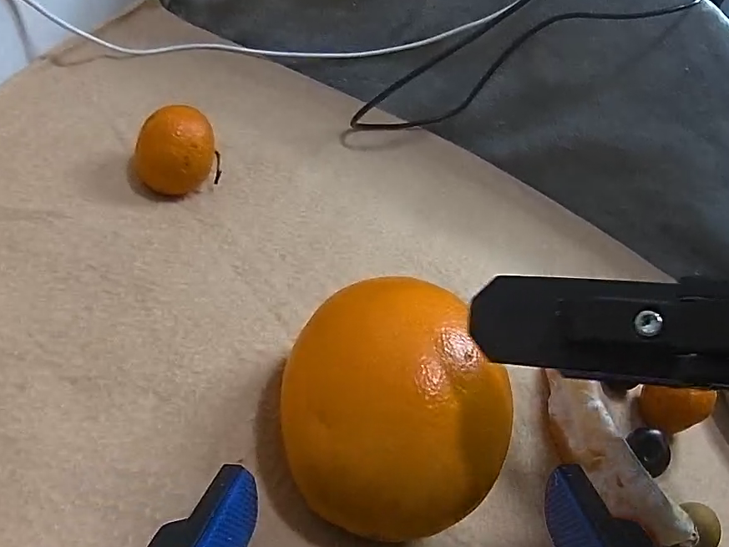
[request] From this photo, how wide is the large orange at pixel [397, 413]? Report lengths in cm.
[reply] 5.9 cm wide.
[request] How far away from the viewer does the large orange at pixel [397, 413] sit? Report lengths in cm.
[reply] Approximately 11.4 cm.
